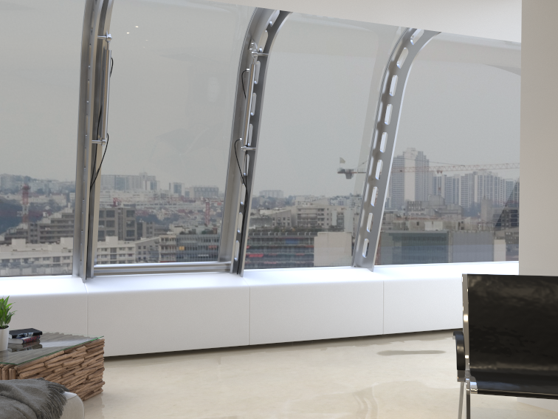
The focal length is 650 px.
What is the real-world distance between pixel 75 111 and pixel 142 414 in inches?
110

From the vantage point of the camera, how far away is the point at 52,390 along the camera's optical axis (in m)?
3.19

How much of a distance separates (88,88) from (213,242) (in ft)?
6.48

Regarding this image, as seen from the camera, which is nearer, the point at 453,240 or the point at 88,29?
the point at 88,29

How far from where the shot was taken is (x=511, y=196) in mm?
8090

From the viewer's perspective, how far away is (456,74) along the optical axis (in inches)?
284

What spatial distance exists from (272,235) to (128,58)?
7.66 feet

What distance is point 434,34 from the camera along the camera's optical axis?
6.23 m

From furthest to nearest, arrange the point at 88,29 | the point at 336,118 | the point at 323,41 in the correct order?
1. the point at 336,118
2. the point at 323,41
3. the point at 88,29

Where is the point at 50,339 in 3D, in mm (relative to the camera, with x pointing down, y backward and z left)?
(938, -4655, 1650)

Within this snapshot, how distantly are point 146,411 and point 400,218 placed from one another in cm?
408

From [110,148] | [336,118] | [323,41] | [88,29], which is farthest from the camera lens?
[336,118]

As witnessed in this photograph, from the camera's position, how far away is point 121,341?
19.1 ft

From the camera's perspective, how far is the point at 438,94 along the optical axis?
7241 millimetres

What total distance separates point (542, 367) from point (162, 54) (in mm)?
4017

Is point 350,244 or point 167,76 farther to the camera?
point 350,244

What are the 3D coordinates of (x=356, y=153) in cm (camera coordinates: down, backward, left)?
(-60, -703, -82)

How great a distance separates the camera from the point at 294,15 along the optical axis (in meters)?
6.04

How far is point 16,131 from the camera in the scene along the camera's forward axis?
220 inches

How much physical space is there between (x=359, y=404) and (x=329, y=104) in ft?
10.6

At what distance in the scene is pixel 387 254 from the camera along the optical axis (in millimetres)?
7584

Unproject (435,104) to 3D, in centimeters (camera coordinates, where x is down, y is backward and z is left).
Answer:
(-115, -726, -171)
